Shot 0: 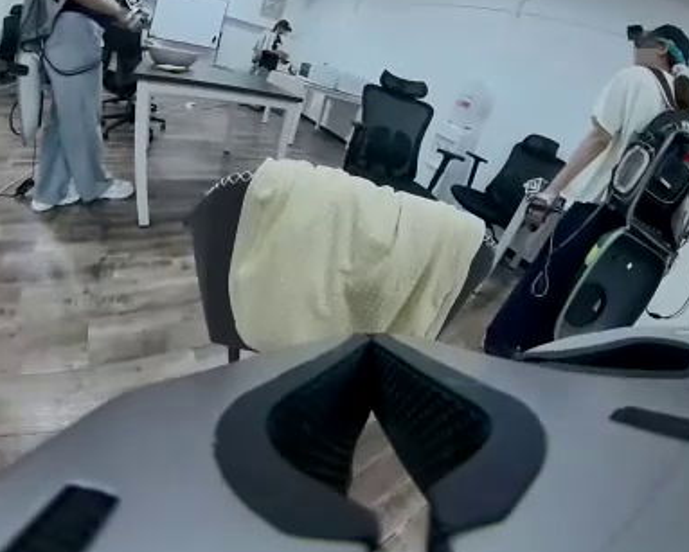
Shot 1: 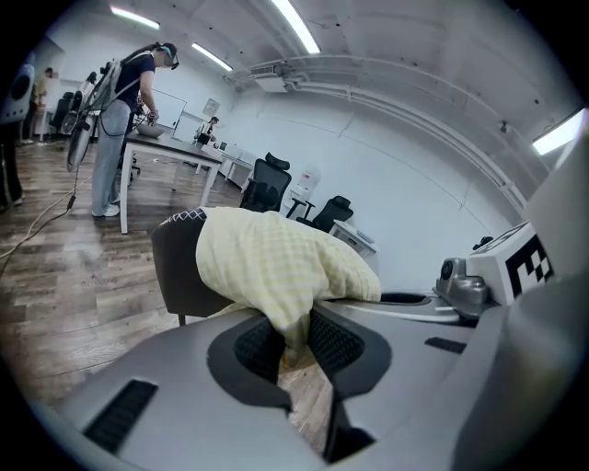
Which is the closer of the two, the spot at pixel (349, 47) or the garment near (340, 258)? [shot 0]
the garment near (340, 258)
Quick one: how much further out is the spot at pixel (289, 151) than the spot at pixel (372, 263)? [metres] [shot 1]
approx. 0.59 m
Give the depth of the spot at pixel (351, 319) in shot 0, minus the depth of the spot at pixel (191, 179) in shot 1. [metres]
-2.09 m
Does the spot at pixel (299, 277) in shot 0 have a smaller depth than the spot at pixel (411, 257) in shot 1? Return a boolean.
true
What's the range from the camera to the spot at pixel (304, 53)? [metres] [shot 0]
approx. 3.82 m
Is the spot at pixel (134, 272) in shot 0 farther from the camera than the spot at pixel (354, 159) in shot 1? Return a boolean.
false
